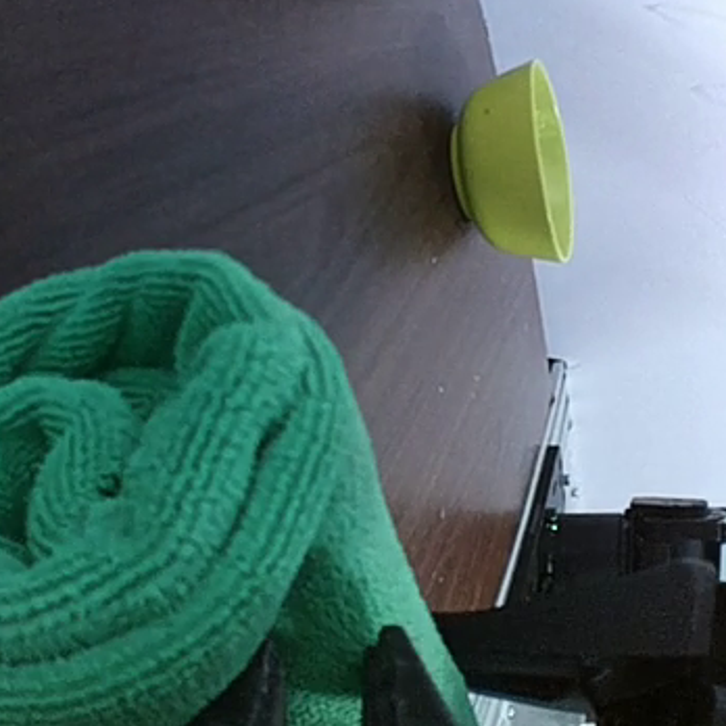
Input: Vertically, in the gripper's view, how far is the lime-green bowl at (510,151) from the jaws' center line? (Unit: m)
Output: 0.014 metres up
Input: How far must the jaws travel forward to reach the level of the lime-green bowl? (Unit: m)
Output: Around 0.267 metres
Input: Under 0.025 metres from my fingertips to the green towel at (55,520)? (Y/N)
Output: N
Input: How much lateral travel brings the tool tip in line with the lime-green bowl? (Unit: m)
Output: 0.091 metres right
